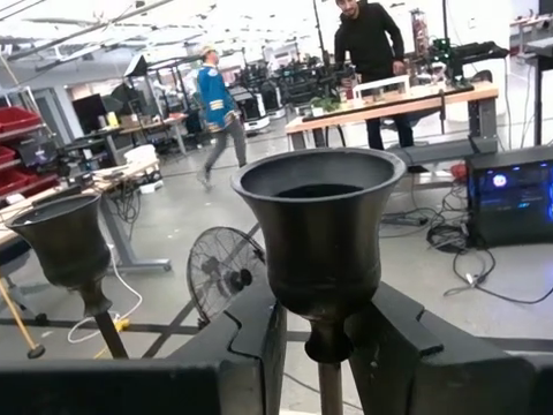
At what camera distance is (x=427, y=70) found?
2517 mm

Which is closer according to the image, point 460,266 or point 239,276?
point 239,276

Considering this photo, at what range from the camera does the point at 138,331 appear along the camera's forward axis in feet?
6.80

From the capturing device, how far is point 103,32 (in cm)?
505.6

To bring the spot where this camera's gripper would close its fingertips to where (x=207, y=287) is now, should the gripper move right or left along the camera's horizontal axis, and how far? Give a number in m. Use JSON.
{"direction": "left", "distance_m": 0.315}

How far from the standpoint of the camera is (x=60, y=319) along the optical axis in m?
2.45

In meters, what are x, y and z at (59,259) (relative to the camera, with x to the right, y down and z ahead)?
(-0.077, 0.019, 0.131)

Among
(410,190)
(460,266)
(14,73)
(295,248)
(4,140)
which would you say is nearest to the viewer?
(295,248)

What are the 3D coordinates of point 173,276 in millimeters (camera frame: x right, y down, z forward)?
(-728, 484, 2619)

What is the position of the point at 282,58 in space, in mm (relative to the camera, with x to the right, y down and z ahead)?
(89, -2124, 5323)

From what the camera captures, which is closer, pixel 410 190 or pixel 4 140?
pixel 410 190

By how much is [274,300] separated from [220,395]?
45 mm

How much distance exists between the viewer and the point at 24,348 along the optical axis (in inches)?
88.64

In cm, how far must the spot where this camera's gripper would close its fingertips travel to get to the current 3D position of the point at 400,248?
232.5

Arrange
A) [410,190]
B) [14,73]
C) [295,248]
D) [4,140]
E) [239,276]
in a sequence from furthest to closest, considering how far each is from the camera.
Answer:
1. [14,73]
2. [4,140]
3. [410,190]
4. [239,276]
5. [295,248]

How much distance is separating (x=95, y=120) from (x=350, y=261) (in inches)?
222.43

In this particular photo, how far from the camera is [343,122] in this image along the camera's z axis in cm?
222.4

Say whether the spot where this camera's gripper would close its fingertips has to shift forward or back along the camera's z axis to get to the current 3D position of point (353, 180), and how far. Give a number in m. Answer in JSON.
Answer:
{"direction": "back", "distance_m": 0.019}

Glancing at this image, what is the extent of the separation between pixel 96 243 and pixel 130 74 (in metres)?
5.70

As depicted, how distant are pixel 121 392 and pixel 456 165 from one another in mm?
2601

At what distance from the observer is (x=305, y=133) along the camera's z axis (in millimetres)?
2337

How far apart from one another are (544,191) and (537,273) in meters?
0.51

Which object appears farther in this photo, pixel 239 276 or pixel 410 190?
pixel 410 190

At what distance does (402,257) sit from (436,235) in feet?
1.00

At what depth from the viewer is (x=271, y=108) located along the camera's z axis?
555.1cm

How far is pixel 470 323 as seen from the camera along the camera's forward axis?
1.57 m

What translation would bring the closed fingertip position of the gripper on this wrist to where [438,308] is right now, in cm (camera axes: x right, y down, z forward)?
(73.4, 44.4, 159.8)
